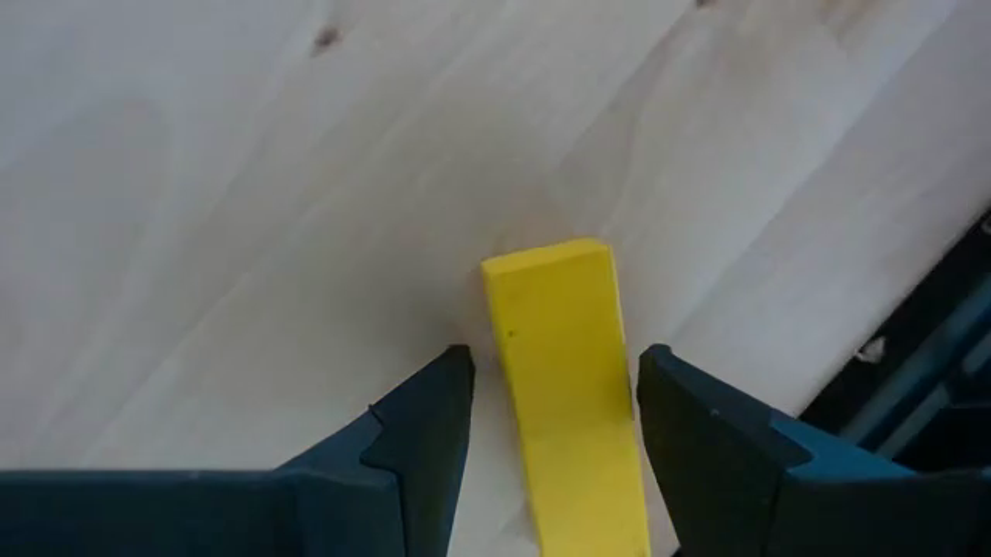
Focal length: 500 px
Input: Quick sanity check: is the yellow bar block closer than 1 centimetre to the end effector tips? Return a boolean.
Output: False
